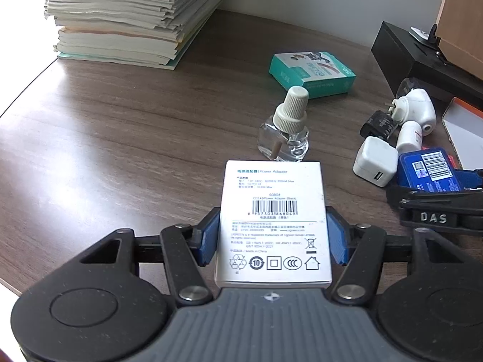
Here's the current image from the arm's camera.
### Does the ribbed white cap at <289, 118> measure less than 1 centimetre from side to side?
Nope.

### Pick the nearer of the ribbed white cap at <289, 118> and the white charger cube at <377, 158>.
The ribbed white cap.

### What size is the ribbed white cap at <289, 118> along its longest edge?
4.0 centimetres.

